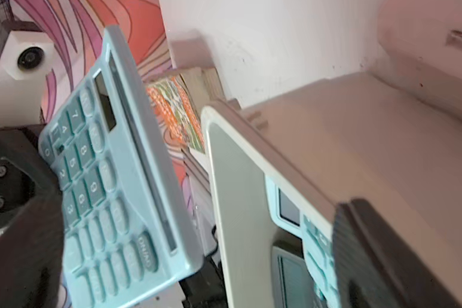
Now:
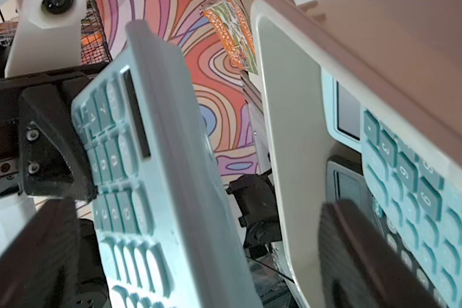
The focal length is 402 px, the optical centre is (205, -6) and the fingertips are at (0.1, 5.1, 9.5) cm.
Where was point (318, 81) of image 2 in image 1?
[262, 178]
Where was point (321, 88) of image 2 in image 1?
[265, 182]
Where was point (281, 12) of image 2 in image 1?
[229, 121]
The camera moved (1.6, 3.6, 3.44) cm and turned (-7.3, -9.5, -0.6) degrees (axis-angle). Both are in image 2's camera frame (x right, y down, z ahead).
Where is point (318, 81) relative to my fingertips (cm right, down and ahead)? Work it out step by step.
Same point in image 1: (262, 178)
Lens distortion: small, but non-square pixels can throw off triangulation
Depth ≈ 31.1 cm
Right of the camera ≈ 8.8 cm
Down from the camera ≈ 6.3 cm
Offset = (right, down, depth) - fingertips = (8.8, 6.3, 31.1) - (0.1, 5.1, 9.5) = (8.7, 1.2, 21.6) cm
Between the fingers? no
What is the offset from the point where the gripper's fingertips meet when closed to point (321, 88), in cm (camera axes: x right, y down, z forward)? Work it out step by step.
Same point in image 1: (265, 182)
Lens distortion: small, but non-square pixels can throw off triangulation
Depth ≈ 31.4 cm
Right of the camera ≈ 9.1 cm
Down from the camera ≈ 6.9 cm
Offset = (right, down, depth) - fingertips = (9.1, 6.9, 31.4) - (0.1, 5.1, 9.5) = (9.0, 1.8, 21.9) cm
Between the fingers? no
